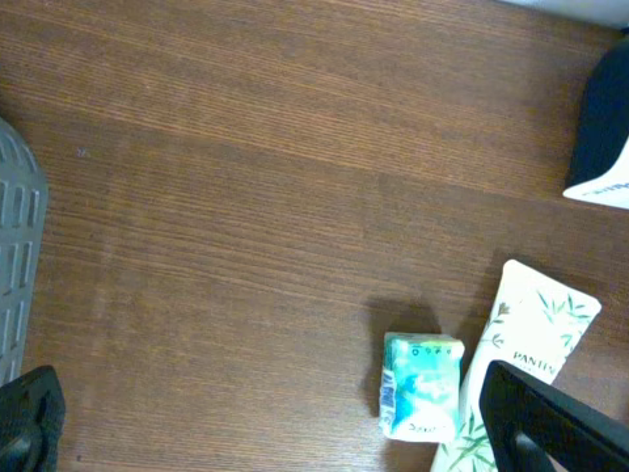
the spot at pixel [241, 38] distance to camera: 31.4 centimetres.
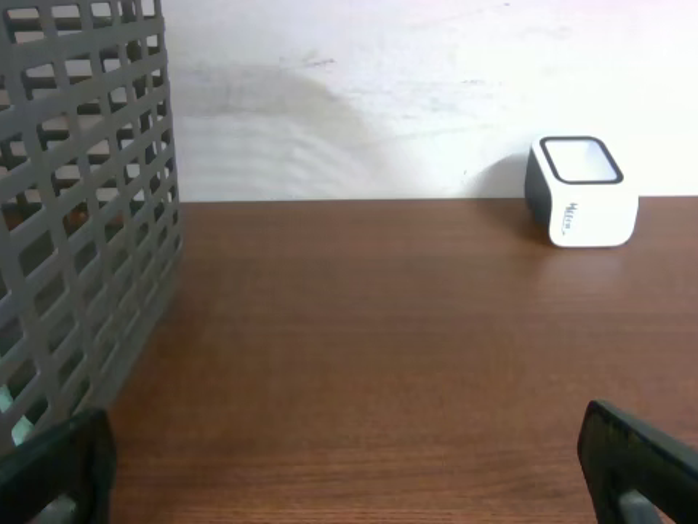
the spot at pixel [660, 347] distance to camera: 36.8 centimetres.
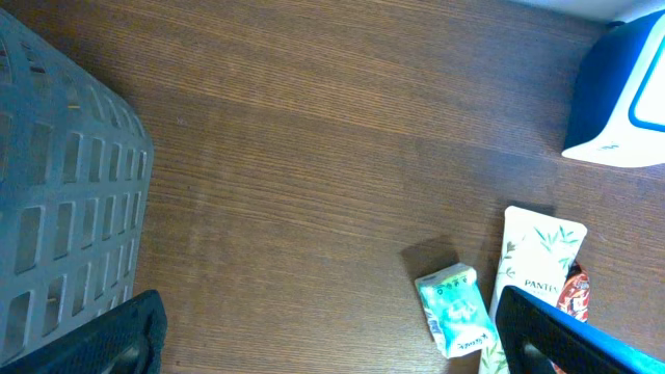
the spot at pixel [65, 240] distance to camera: 17.0 centimetres.
